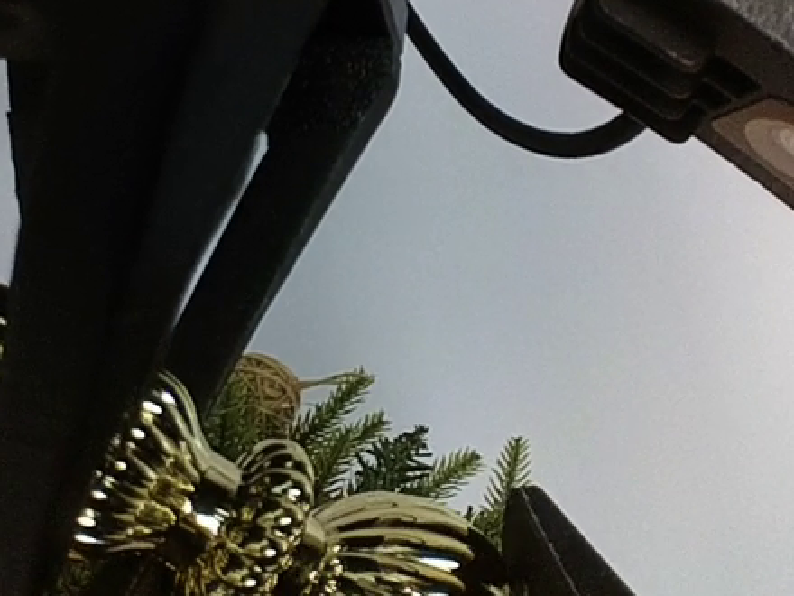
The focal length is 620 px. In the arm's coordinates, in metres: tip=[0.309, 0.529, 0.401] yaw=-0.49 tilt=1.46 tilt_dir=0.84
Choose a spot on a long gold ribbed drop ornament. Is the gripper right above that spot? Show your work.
Long gold ribbed drop ornament: pixel (374, 566)
Spot straight below the gripper: (350, 524)
Offset right in the picture ≈ -0.011 m, ignoring height (the point only appears right of the landing spot because of the viewpoint)
Offset up in the picture ≈ -0.011 m
Picture right, in the arm's axes = (cos(yaw), sin(yaw)) = (cos(-0.49), sin(-0.49)) = (0.882, -0.471)
Picture up, in the arm's axes = (-sin(yaw), cos(yaw)) = (0.471, 0.882)
Move = offset right × picture right + offset up × picture up = -0.011 × (0.882, -0.471) + (-0.011) × (0.471, 0.882) = (-0.015, -0.005) m
Target = tip + move = (0.309, 0.529) + (-0.015, -0.005) = (0.294, 0.524) m
Length of the move = √((-0.015)² + (-0.005)²) = 0.016 m
Lined up (within 0.02 m)? 0.016 < 0.02, so yes
